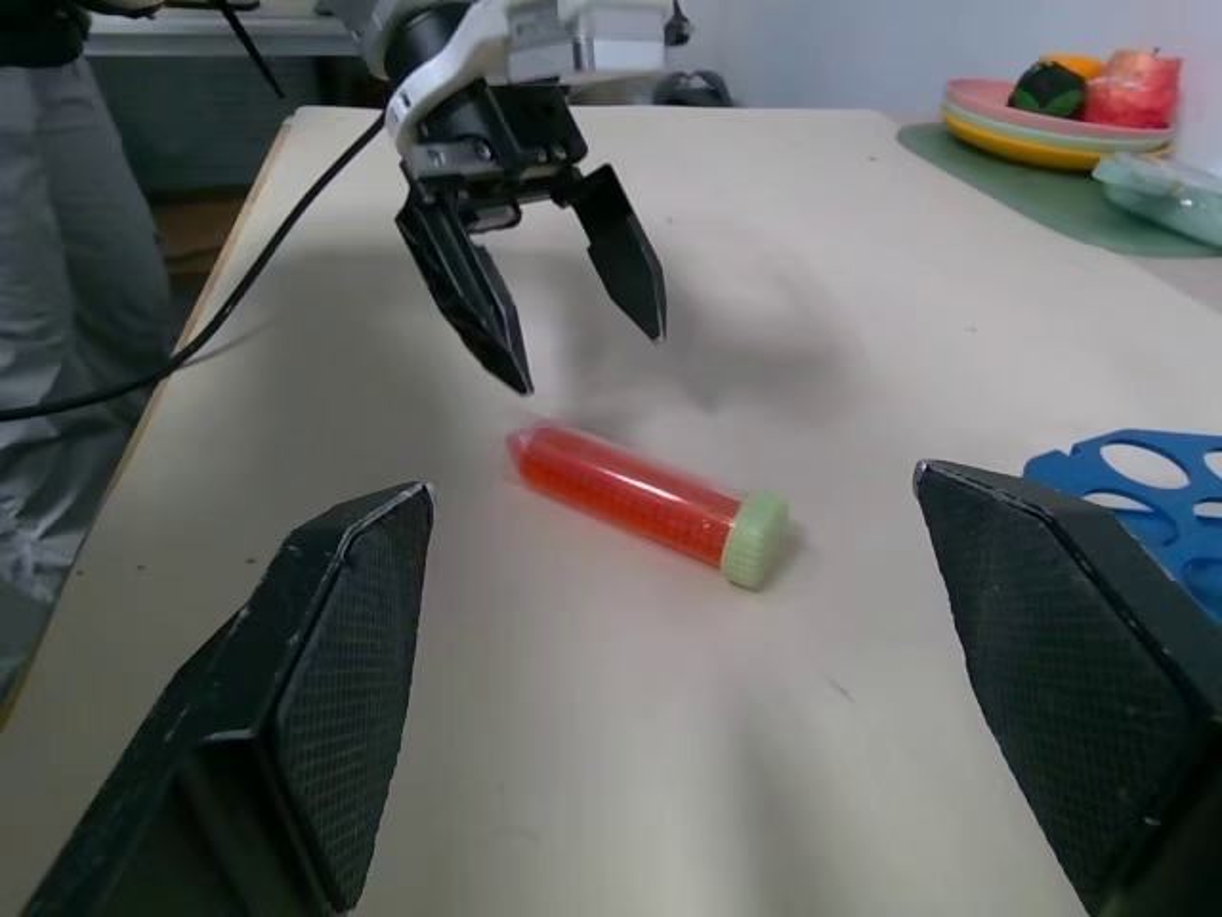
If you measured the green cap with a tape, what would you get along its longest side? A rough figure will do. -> About 3 cm.
